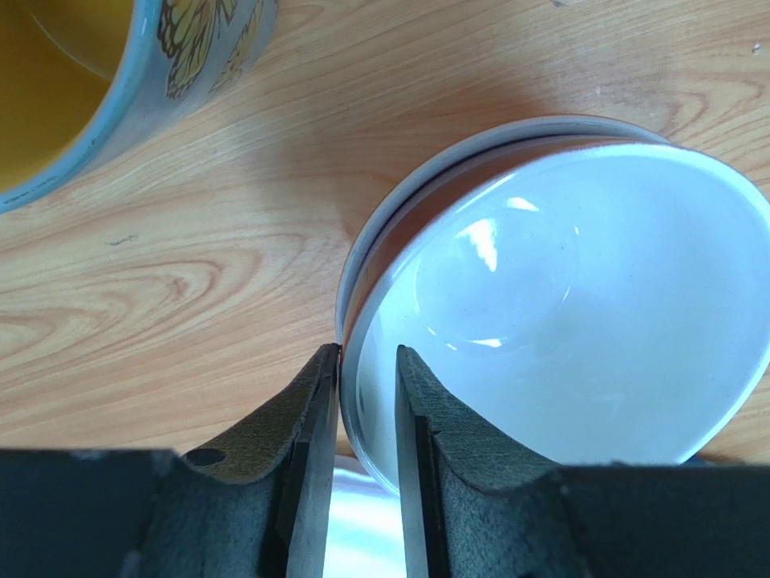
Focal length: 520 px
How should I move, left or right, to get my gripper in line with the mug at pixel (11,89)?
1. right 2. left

2

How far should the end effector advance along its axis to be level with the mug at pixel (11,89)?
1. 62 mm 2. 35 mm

2

